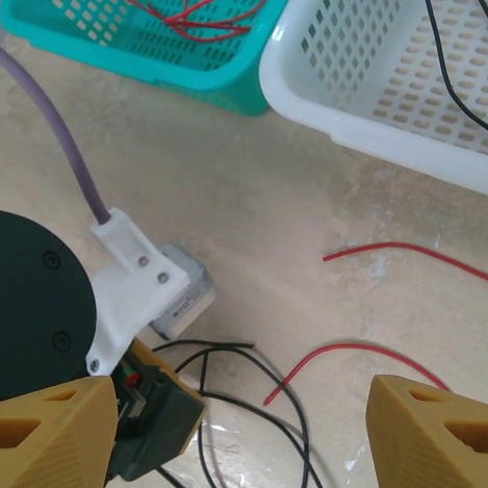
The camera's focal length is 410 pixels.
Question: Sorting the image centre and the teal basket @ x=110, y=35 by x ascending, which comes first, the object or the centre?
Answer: the object

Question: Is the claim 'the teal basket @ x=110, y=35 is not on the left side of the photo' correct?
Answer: no

